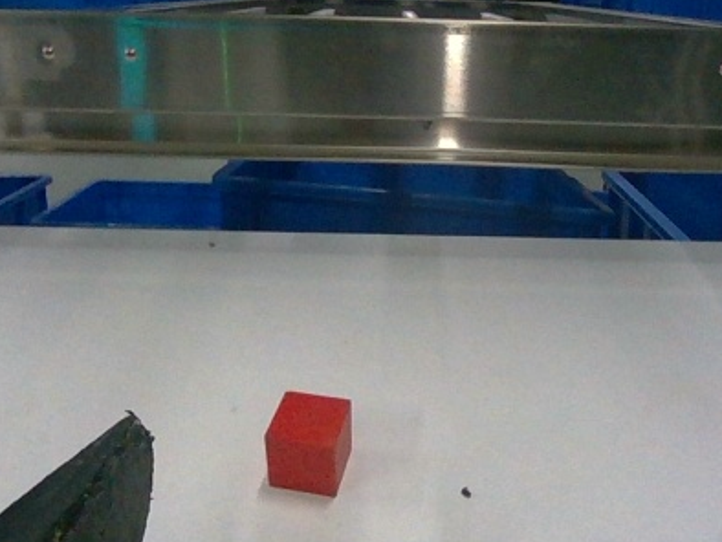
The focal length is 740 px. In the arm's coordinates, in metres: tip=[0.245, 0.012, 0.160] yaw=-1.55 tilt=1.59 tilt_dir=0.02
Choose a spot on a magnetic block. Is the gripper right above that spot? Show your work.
Magnetic block: pixel (310, 438)
Going straight down, the gripper lands: below the picture
Gap right in the picture ≈ -0.044 m
Gap up in the picture ≈ 0.194 m
Picture right, in the arm's axes = (cos(yaw), sin(yaw)) = (cos(-1.55), sin(-1.55)) = (0.021, -1.000)
Picture up, in the arm's axes = (-sin(yaw), cos(yaw)) = (1.000, 0.021)
Move = gap right × picture right + gap up × picture up = -0.044 × (0.021, -1.000) + 0.194 × (1.000, 0.021) = (0.193, 0.048) m
Target = tip + move = (0.245, 0.012) + (0.193, 0.048) = (0.438, 0.060) m
Length of the move = √(0.193² + 0.048²) = 0.199 m
Lined up (within 0.02 m)? 0.199 ≥ 0.02, so no
